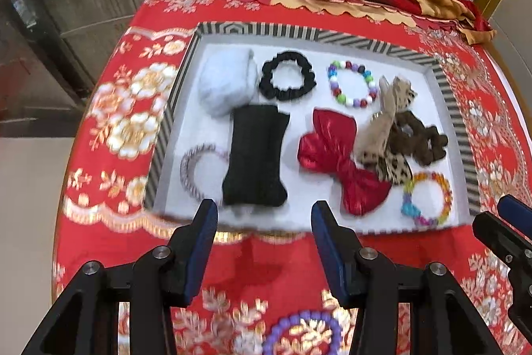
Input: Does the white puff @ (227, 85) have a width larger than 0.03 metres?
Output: yes
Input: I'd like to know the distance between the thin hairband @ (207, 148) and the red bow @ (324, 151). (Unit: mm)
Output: 110 millimetres
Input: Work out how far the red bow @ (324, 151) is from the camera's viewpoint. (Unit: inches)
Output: 8.2 inches
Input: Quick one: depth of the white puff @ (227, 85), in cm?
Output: 21.8 centimetres
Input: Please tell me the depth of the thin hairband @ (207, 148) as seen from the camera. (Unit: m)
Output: 0.233 metres
